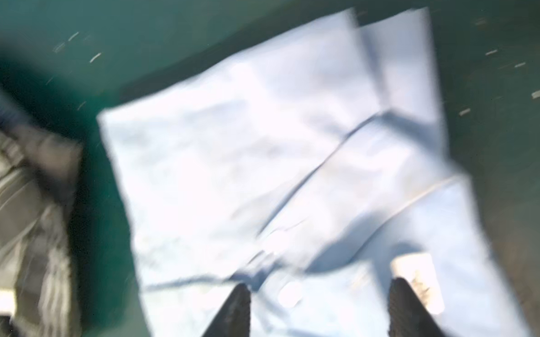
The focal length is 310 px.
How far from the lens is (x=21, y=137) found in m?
0.255

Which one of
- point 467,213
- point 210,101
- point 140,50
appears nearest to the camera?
point 467,213

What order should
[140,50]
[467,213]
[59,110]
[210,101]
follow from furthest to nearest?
[59,110] > [140,50] > [210,101] > [467,213]

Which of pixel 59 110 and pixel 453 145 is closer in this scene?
pixel 453 145

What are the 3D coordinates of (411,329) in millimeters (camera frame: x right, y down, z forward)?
(36, 37, 77)

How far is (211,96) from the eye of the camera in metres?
0.186

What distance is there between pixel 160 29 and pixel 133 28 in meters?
0.023

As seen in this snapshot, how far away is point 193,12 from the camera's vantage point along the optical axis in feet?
0.655

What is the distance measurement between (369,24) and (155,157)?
154mm

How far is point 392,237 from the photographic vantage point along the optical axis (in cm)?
16.1

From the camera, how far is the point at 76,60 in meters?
0.249

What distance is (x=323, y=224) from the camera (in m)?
0.176

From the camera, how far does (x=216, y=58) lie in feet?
0.653

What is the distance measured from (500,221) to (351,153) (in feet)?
0.285

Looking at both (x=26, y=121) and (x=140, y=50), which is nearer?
(x=140, y=50)

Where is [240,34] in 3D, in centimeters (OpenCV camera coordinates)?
(-1.8, -7.9, 18.9)

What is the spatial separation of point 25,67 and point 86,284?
0.587 feet

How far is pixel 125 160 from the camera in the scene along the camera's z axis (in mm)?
224

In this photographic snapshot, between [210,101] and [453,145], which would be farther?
[210,101]

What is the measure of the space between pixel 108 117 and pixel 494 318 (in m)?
0.259

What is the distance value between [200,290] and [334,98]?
14.9cm

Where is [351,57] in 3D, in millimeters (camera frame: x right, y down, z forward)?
(43, -54, 151)

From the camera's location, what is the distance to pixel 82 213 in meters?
0.282
